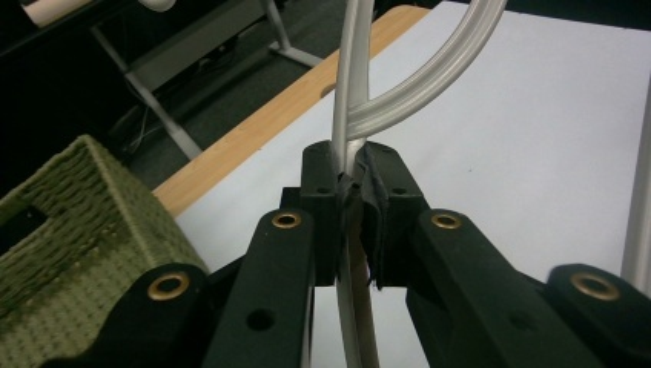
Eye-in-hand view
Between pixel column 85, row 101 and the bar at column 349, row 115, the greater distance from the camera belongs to pixel column 85, row 101.
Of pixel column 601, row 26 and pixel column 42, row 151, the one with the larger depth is pixel column 42, row 151.
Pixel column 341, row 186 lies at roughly 0.099 m from the camera.
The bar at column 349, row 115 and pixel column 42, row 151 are 1.801 m apart.
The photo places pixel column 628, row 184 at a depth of 0.289 m.
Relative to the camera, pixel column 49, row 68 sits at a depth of 1.325 m.
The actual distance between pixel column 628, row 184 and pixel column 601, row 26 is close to 0.251 m.
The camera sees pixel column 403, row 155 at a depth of 0.375 m.
